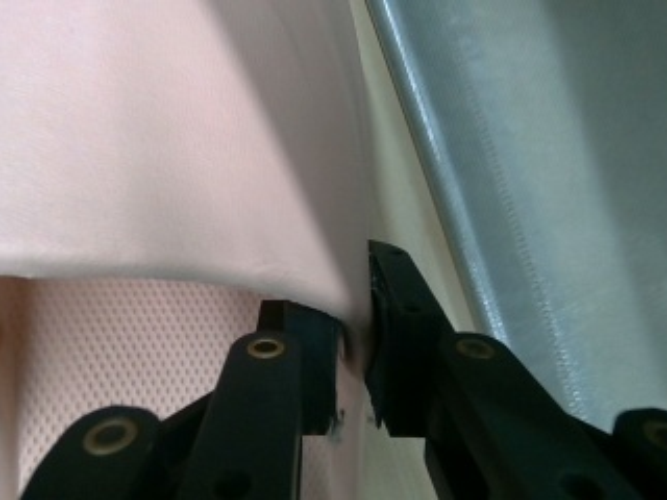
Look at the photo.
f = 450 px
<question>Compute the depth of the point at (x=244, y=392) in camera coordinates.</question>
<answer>About 2.5 inches from the camera.</answer>
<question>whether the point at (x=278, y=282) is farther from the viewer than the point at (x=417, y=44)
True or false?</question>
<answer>false</answer>
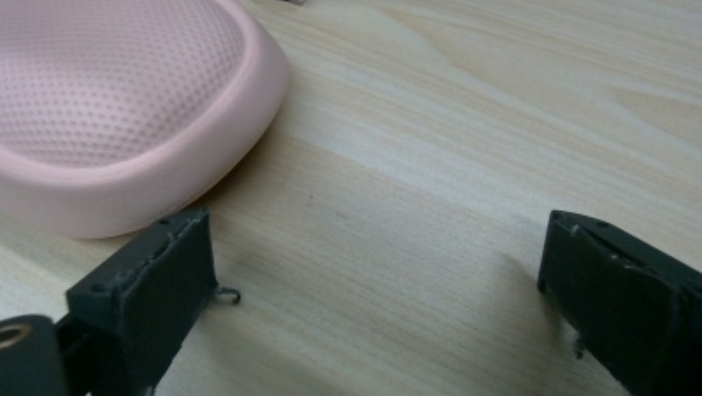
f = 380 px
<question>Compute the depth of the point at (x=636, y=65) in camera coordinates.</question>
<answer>About 5.4 inches from the camera.</answer>
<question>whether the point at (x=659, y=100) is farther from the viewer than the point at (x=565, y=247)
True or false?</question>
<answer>true</answer>
